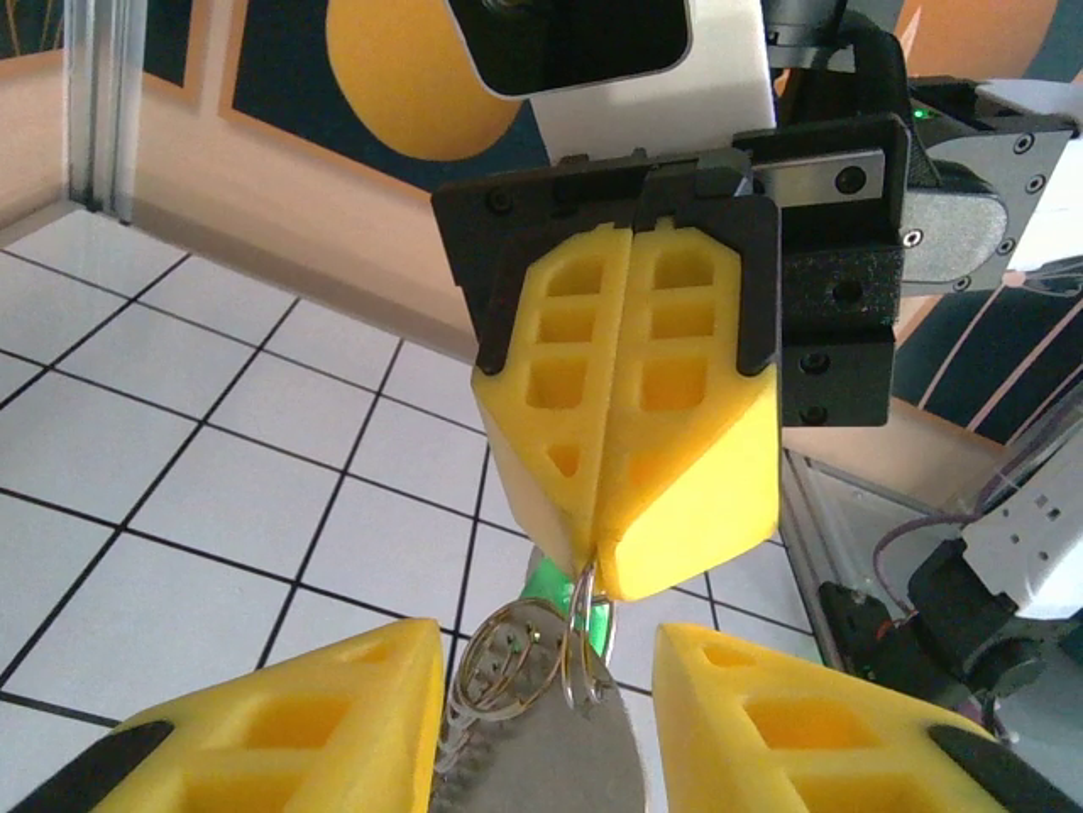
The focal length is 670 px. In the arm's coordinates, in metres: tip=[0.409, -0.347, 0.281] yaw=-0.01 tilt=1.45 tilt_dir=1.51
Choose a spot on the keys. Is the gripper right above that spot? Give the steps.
Keys: pixel (533, 763)
Spot straight below the gripper: (508, 713)
Offset right in the image: about 0.005 m
Offset up in the image: about -0.006 m
Image right, in the arm's axes = (cos(yaw), sin(yaw)) = (cos(-0.01), sin(-0.01)) = (1.000, -0.010)
Image up, in the arm's axes = (-sin(yaw), cos(yaw)) = (0.010, 1.000)
Move = offset right * image right + offset up * image up = 0.005 * (1.000, -0.010) + (-0.006) * (0.010, 1.000) = (0.005, -0.006) m
New position = tip + move = (0.409, -0.347) + (0.005, -0.006) = (0.414, -0.353) m
Length of the move = sqrt(0.005^2 + (-0.006)^2) = 0.008 m
Lined up (within 0.02 m)? 0.008 < 0.02, so yes
